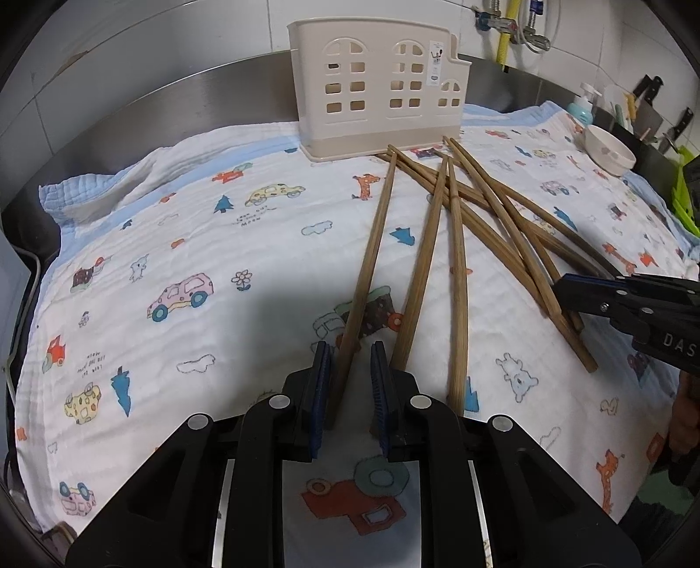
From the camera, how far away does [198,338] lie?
131mm

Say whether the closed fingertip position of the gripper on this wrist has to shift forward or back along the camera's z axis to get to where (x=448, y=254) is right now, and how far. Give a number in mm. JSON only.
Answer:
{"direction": "forward", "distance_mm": 37}

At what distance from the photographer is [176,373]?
4.62 inches

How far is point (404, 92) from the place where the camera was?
209 mm

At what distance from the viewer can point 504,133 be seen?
1.087 feet

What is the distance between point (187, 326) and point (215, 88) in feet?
0.880

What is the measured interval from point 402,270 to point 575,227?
19.2cm

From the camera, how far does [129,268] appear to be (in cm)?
16.5

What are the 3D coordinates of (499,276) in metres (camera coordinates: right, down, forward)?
(0.095, -0.004, 0.156)

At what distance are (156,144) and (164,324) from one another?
0.243 meters

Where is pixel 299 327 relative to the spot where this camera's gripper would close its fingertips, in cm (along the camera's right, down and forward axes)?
(-2.7, -1.2, 0.6)

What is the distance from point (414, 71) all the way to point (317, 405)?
0.274 m

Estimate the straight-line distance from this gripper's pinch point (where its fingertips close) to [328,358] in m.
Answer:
0.021

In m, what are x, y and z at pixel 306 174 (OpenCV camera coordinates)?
(-0.042, -0.098, 0.229)

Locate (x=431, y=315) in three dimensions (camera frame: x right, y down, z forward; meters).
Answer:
(0.042, 0.017, 0.141)

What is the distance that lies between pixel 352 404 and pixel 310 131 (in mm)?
229

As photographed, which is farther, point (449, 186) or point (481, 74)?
point (481, 74)

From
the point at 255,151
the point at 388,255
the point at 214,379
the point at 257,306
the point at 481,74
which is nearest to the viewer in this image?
the point at 214,379

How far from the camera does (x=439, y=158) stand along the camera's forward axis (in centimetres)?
25.0

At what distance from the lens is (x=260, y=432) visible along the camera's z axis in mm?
65

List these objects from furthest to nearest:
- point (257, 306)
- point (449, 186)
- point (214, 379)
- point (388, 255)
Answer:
point (449, 186)
point (388, 255)
point (257, 306)
point (214, 379)

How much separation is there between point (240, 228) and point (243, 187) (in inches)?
2.40

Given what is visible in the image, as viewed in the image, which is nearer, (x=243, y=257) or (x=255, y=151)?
(x=243, y=257)

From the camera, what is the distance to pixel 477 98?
396 mm

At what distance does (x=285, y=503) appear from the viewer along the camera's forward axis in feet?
0.271

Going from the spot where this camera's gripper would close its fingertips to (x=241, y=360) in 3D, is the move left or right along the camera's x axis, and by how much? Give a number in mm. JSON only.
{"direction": "left", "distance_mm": 56}

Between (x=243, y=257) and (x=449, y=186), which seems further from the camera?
(x=449, y=186)
